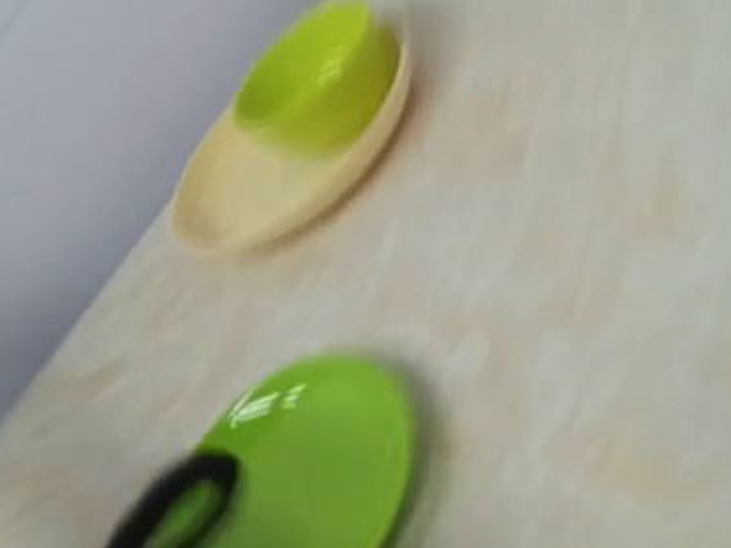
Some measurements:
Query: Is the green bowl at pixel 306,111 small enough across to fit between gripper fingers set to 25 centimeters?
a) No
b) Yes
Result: b)
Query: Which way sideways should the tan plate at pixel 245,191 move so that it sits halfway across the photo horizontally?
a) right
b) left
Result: a)
